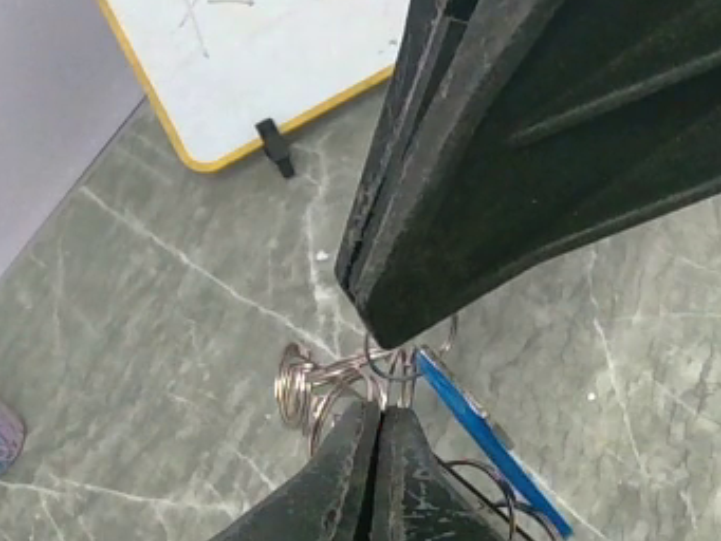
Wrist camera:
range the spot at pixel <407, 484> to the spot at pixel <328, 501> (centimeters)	1.1
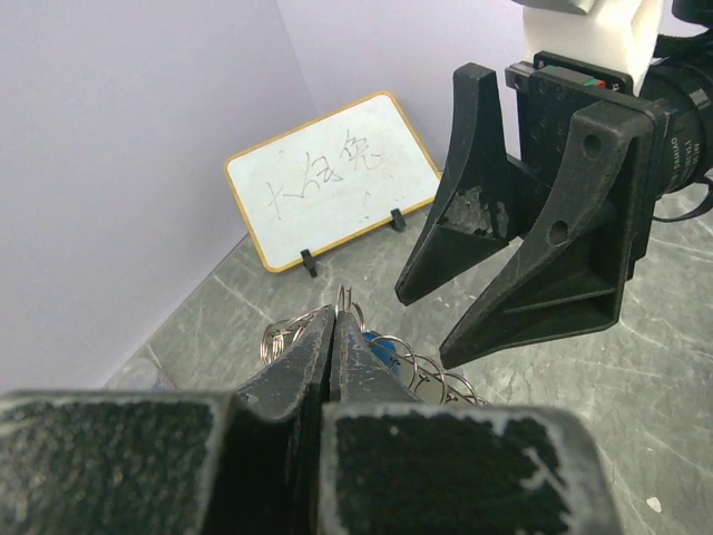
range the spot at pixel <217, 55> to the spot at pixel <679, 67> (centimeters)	67.3
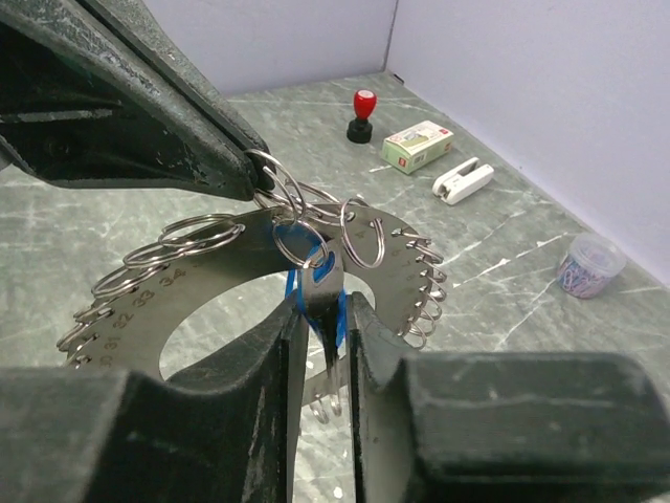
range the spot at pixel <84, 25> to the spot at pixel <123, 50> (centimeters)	0.9
